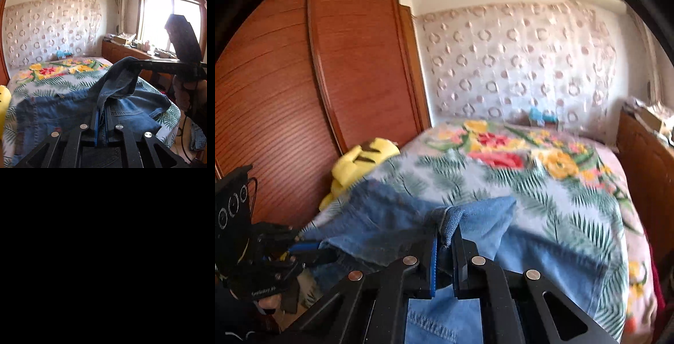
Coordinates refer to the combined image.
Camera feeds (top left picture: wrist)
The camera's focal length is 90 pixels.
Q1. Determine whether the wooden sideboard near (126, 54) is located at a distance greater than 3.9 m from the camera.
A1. No

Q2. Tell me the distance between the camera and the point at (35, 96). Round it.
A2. 0.3 m

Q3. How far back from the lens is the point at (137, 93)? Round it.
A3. 0.4 m

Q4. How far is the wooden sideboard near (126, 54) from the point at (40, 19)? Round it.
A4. 1.9 m

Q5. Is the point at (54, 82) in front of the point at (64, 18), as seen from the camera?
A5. Yes

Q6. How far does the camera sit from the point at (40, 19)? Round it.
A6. 1.2 m

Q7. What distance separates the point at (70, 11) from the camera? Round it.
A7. 1.4 m

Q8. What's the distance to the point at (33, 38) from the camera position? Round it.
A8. 1.3 m

